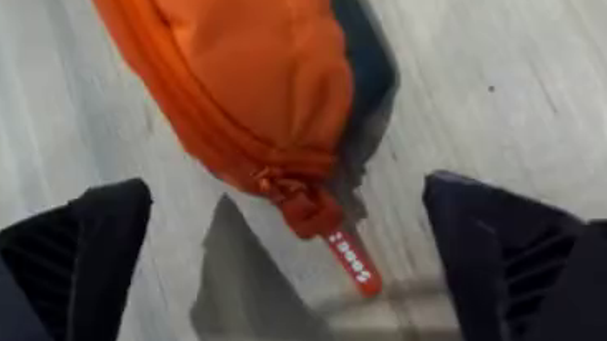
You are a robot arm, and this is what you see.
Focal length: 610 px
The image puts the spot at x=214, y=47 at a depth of 16 cm.
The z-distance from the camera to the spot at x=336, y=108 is 19 cm.
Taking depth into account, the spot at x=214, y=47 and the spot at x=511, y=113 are 10 cm apart.
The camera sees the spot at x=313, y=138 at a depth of 19 cm.
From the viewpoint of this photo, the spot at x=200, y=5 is 16 cm away.
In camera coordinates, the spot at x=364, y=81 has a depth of 21 cm.
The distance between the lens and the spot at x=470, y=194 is 17 cm.
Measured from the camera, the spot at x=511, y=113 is 20 cm away.
